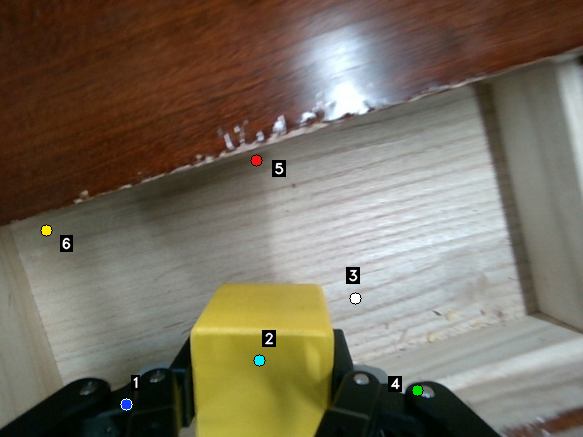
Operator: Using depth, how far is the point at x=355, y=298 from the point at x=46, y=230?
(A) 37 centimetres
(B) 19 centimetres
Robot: B
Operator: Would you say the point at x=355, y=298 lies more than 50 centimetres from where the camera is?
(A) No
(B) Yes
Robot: A
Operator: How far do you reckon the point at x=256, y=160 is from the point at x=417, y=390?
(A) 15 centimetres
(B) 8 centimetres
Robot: A
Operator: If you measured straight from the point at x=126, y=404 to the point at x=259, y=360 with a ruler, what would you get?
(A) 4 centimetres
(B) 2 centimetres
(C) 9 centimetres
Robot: A
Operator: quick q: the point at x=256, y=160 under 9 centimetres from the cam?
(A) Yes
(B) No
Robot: B
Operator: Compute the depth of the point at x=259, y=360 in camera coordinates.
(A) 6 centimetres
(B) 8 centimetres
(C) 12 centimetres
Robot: C
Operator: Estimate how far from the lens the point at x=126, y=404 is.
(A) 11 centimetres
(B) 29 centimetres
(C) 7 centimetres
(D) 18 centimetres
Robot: A
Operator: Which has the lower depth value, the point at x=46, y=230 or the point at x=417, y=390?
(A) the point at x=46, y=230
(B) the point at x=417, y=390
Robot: B
